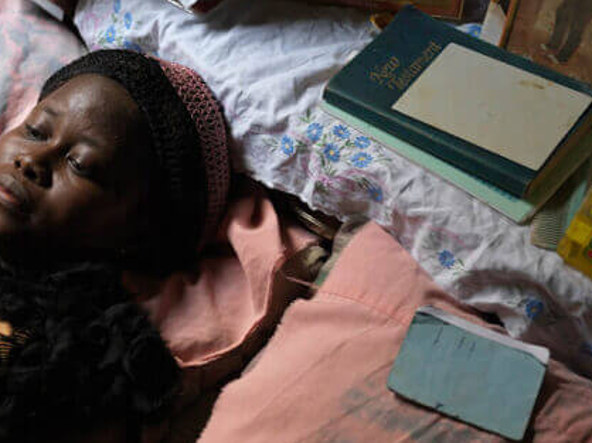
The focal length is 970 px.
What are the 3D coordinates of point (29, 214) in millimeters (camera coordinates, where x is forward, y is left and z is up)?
(1165, 328, 9)

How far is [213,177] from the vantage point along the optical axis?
130 centimetres

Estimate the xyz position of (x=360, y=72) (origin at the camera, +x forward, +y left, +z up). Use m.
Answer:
(1.25, -0.08, 0.19)

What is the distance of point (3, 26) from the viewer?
1.56 meters

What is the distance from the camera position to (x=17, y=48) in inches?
60.5

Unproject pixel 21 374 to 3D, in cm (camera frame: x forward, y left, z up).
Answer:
(105, 30, -17)

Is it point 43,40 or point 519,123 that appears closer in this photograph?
point 519,123

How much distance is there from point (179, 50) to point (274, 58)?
0.49 ft

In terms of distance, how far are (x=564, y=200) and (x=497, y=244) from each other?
0.09m

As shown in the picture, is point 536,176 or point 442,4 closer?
point 536,176

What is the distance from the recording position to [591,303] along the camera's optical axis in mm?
1120

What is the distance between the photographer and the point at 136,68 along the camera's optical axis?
128 centimetres

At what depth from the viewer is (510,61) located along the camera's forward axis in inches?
49.6

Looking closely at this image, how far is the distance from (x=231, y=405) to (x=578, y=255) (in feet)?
1.39

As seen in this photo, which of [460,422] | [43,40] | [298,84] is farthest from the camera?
[43,40]

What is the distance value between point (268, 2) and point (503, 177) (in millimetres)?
487

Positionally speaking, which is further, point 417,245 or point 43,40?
point 43,40

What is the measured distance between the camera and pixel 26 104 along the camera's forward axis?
58.9 inches

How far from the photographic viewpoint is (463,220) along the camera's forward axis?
1.18 metres

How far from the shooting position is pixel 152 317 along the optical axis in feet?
4.05

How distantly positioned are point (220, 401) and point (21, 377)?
0.26 metres

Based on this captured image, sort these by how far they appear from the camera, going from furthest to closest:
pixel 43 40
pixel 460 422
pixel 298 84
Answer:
pixel 43 40 → pixel 298 84 → pixel 460 422

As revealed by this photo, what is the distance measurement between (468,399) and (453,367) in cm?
4
